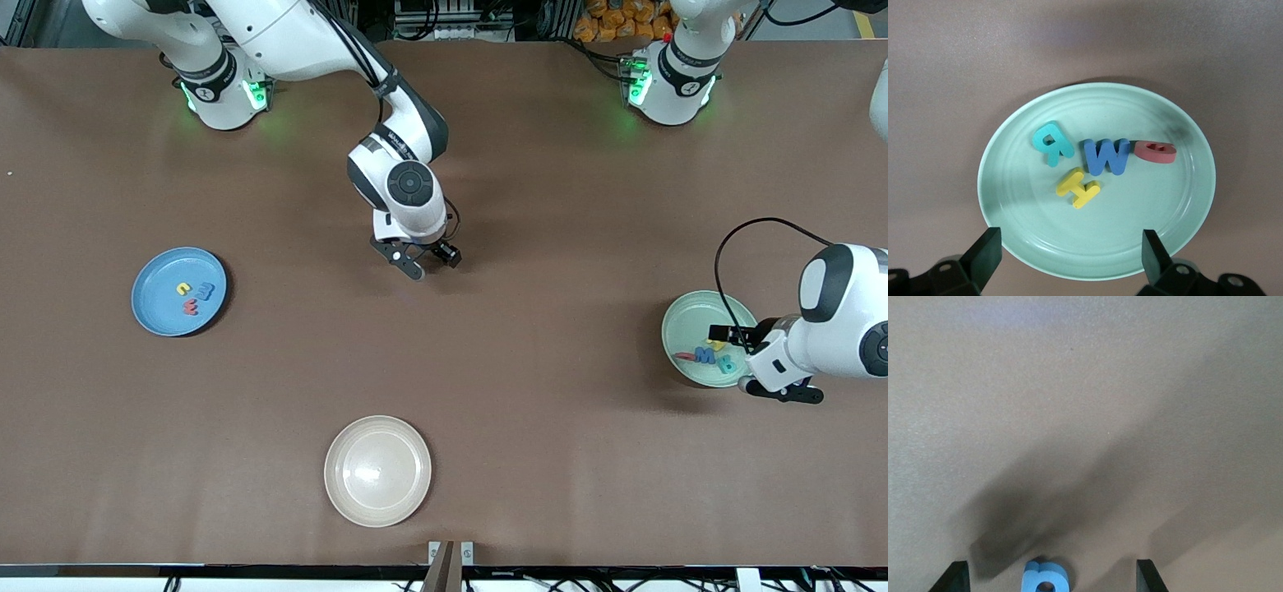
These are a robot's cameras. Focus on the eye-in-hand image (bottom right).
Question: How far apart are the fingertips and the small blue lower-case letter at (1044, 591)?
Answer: roughly 1.3 centimetres

